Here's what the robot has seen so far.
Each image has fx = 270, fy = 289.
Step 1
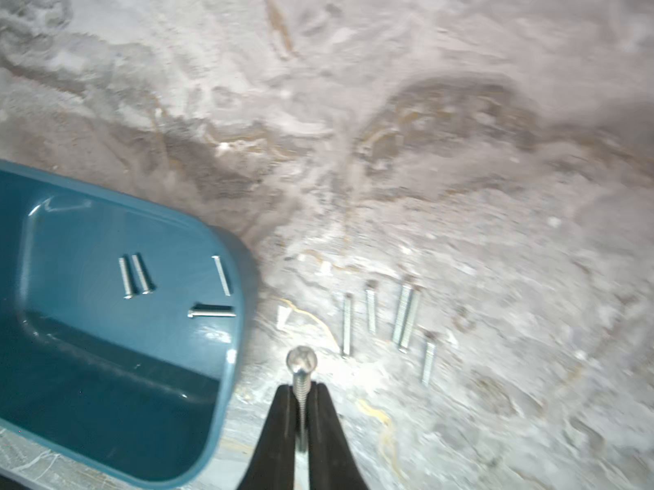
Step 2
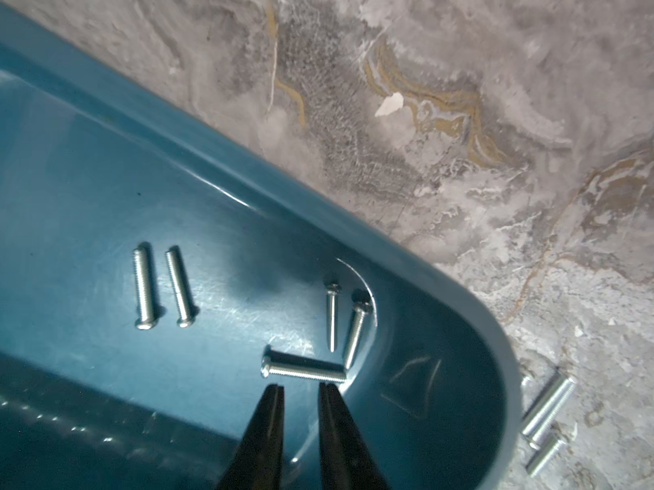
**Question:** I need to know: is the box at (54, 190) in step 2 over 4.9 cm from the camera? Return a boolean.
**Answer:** true

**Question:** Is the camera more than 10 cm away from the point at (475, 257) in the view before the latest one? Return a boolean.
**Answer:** true

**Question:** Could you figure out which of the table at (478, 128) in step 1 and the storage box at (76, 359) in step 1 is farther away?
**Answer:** The more distant is the storage box.

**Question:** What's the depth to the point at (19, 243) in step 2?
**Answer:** About 10.5 cm from the camera.

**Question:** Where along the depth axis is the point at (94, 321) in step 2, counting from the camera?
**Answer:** About 11.8 cm.

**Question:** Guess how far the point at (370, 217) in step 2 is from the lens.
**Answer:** 12.9 cm, roughly.

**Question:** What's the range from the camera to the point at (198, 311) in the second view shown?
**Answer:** Depth: 12.4 cm.

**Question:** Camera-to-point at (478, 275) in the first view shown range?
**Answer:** About 20.2 cm from the camera.

